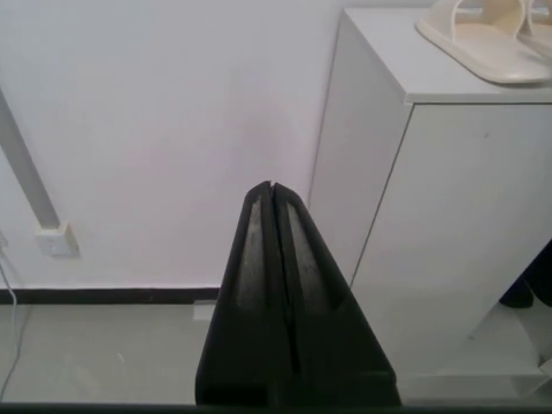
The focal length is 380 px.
- Given the spot at pixel (175, 106) and the spot at pixel (414, 66), return the one closer to the camera. Answer in a sentence.
- The nearer one is the spot at pixel (414, 66).
- Depth order question: does the spot at pixel (102, 306) come after the spot at pixel (25, 36) going away from the camera? True or false?
- true
- Find which of the spot at pixel (507, 282) and the white cabinet located at (472, 207) lies farther from the camera. Answer in a sentence.
- The spot at pixel (507, 282) lies farther out.
- Need depth of the spot at pixel (359, 257) from the camera. (Unit: inches) Tell me briefly.
- Somewhere near 22.1 inches.
- Calculate the distance from the spot at pixel (507, 282) to the white cabinet located at (472, 207). (Unit: inches) Answer in a sentence.
- My estimate is 8.8 inches.
- Please tell me the depth of the spot at pixel (221, 142) as seen from the camera. (Unit: inches) Answer in a sentence.
- It's 30.3 inches away.
